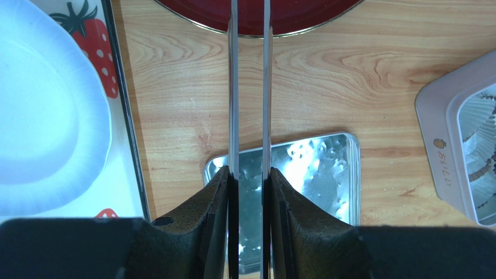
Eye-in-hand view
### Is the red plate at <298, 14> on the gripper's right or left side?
Right.

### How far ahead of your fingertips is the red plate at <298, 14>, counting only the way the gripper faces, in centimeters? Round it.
17 cm.

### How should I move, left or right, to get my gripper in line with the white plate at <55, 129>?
Left.

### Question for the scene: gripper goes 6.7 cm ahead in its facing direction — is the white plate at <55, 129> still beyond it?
Yes.

